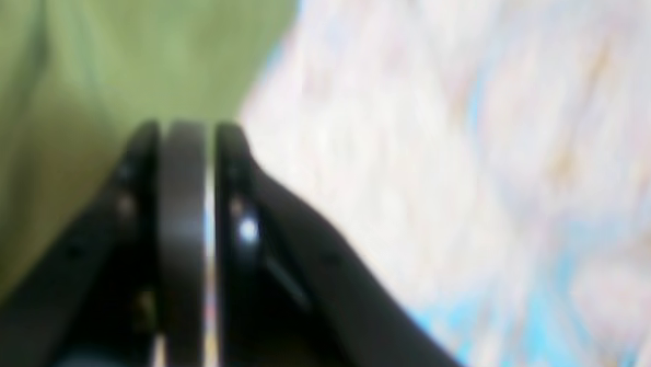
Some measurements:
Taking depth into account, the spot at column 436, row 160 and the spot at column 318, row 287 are 7.2 inches apart.
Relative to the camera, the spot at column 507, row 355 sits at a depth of 9.5 inches.
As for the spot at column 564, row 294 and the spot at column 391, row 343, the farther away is the spot at column 564, row 294.
